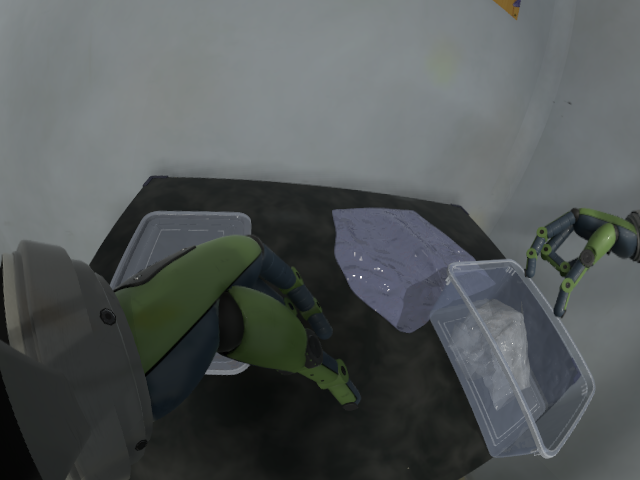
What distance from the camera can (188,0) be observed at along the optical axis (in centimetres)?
23.7

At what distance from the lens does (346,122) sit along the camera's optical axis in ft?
1.499

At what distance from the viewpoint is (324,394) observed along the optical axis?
198 mm

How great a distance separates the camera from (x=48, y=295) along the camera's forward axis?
0.073 ft

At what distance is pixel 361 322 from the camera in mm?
272

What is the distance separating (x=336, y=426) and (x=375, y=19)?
602 mm

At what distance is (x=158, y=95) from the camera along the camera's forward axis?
0.344m

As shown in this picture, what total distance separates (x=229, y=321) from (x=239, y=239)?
4.7 centimetres

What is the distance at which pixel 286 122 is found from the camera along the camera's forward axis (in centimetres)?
43.9

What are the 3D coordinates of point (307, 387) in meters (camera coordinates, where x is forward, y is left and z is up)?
(0.201, 0.012, -0.138)

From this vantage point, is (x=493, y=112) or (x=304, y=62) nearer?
(x=304, y=62)

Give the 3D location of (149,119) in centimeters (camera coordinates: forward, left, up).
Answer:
(36.9, 34.5, 24.4)

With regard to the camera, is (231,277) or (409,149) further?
(409,149)

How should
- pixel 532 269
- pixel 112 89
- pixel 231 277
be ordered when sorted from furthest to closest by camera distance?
1. pixel 112 89
2. pixel 532 269
3. pixel 231 277

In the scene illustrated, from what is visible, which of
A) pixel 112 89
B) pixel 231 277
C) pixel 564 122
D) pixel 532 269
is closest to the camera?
pixel 231 277

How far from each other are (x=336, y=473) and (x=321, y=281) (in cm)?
22.4

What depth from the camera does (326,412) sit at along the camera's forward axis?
0.605 ft

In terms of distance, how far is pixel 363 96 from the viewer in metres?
0.424

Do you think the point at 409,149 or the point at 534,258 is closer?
the point at 534,258

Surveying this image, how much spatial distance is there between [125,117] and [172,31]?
20.0 centimetres

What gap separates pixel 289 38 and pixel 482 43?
1.427 feet

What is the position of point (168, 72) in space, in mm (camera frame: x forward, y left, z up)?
(321, 284, 314)

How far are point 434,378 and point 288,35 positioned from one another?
56.0 centimetres
